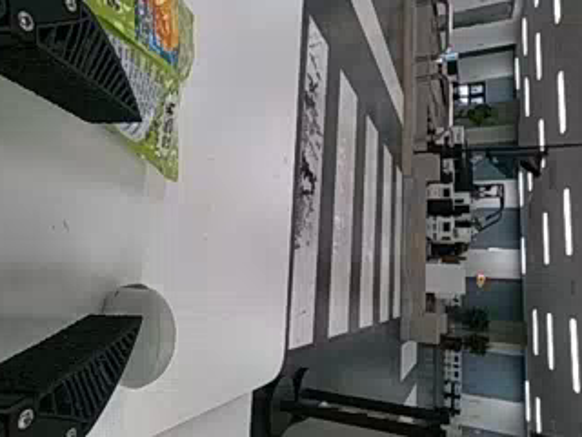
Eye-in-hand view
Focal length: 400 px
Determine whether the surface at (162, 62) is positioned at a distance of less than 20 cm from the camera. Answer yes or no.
no

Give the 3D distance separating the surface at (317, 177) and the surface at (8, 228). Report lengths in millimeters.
about 2686 mm

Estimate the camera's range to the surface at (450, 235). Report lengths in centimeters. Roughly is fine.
about 872 cm

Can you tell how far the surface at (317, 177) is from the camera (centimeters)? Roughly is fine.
about 288 cm

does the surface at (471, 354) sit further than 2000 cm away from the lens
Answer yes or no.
no

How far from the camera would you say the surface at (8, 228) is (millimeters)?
about 237 mm

